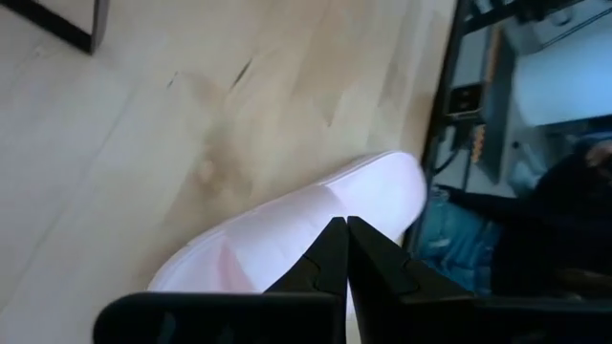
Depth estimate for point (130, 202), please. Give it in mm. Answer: 180 millimeters
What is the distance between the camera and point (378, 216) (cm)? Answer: 27.2 centimeters
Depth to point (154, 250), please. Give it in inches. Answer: 7.4 inches
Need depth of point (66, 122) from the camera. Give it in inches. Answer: 6.4 inches
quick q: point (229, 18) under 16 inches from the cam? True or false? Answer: true
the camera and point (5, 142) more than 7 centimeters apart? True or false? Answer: true
